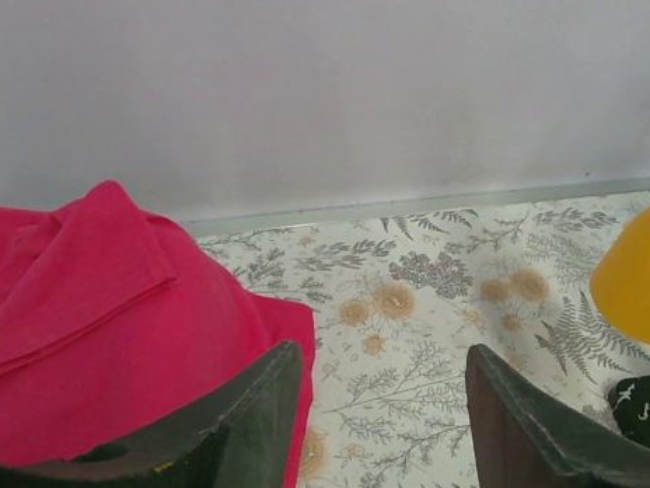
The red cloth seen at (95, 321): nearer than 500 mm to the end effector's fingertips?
Yep.
